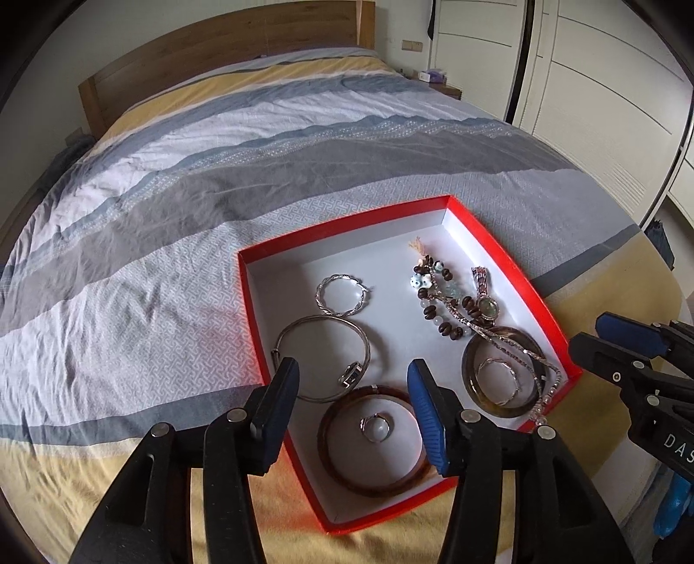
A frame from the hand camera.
Is it the case that the spot at pixel x=298, y=151 lies farther from the camera than the spot at pixel x=273, y=387? True or false?
Answer: true
Tell me how far into the scene the spot at pixel x=235, y=403 sits, measured from the camera. [cm] Roughly is fine. Leave out the unit.
Answer: 16
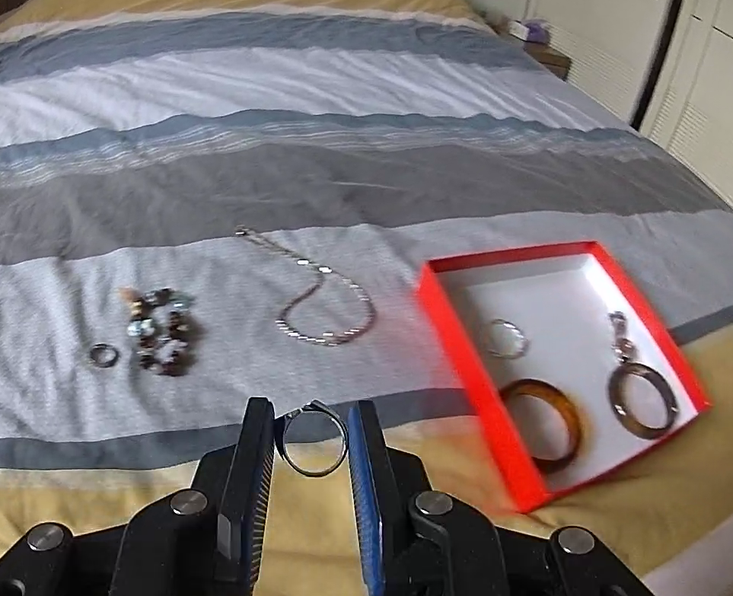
Is it the case that the spot at pixel x=680, y=57 lies farther from the camera than the spot at pixel x=615, y=304? True or false?
Answer: true
Tell me how far into the scene the spot at pixel x=638, y=56 sits, measured from the camera. [cm] Roughly is fine. Leave out the unit.
Answer: 138
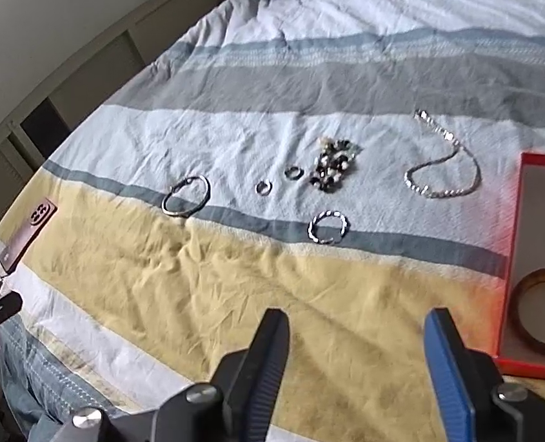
Is it the case that the spot at pixel x=251, y=124 lies farther from the camera than the spot at pixel x=294, y=413? True or false?
Answer: true
Tell me how far into the scene the spot at pixel x=77, y=294 sits, measured from the camera. [cm] Roughly is fine. Leave out the unit.
Answer: 48
